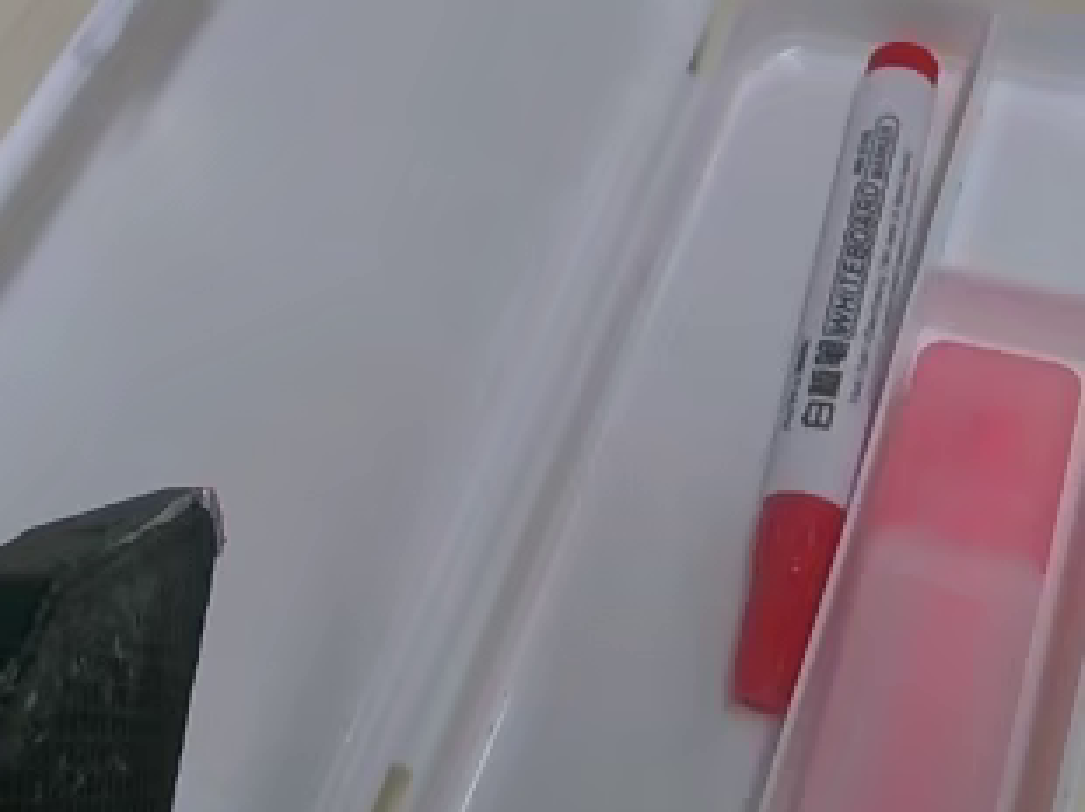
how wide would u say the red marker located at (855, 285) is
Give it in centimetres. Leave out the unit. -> 1.4
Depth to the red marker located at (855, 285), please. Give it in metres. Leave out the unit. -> 0.226
